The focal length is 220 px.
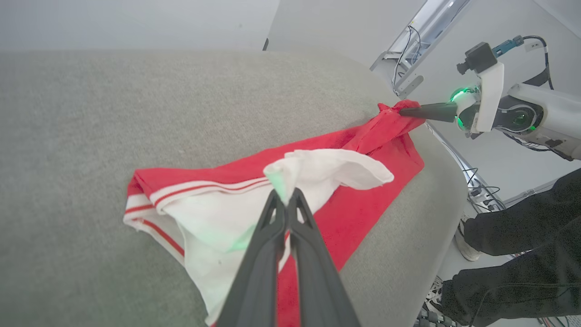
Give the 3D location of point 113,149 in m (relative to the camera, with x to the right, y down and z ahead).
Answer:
(-0.161, -0.006, 0.198)

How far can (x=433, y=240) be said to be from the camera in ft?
1.084

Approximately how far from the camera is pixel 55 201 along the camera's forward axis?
15.8 cm

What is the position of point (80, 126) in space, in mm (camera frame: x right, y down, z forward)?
(-195, -26, 199)

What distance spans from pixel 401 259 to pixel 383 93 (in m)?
0.410

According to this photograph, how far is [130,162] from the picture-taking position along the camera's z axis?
0.197 metres

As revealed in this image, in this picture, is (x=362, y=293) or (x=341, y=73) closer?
(x=362, y=293)

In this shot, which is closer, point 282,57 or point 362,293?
point 362,293

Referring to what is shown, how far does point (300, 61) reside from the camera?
0.471 metres

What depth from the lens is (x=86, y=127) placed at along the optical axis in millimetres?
201

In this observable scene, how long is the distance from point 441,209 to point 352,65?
407 millimetres

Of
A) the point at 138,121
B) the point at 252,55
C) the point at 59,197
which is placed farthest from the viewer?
the point at 252,55

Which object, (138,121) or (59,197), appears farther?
(138,121)

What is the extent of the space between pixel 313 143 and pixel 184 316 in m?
0.224

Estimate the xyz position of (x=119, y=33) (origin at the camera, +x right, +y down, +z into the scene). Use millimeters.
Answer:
(-315, -225, 396)

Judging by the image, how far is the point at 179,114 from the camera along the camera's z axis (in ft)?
0.823

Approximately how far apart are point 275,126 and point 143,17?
0.346 m

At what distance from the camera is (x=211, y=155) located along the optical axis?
235 millimetres

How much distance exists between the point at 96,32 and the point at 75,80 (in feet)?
0.736

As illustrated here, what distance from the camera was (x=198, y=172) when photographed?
211 mm

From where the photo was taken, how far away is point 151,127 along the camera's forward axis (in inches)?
8.95

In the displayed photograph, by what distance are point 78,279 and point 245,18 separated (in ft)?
1.824

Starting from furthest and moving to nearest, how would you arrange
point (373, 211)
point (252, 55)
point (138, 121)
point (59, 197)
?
point (252, 55) → point (373, 211) → point (138, 121) → point (59, 197)
